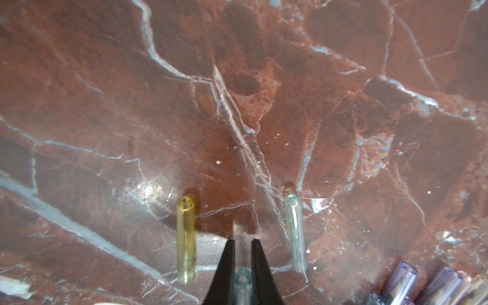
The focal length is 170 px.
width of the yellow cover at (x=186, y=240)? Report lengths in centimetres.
I'd say 1.0 centimetres.
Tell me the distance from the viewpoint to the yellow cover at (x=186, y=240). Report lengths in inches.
Around 3.7 inches.
